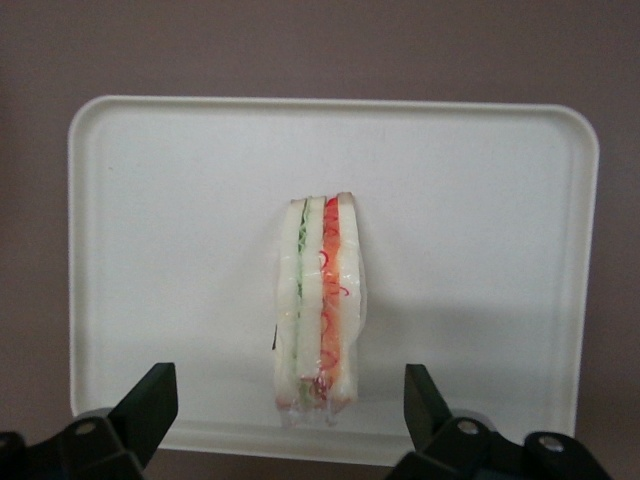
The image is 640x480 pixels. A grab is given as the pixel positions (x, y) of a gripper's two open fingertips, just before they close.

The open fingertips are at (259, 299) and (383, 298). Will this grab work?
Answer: Yes

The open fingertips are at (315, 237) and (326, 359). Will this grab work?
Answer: No

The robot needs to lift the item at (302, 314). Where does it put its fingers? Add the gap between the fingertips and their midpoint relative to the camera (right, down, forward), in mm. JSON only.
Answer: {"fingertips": [[260, 300], [382, 293]], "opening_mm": 75, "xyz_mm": [-1, 32, 238]}

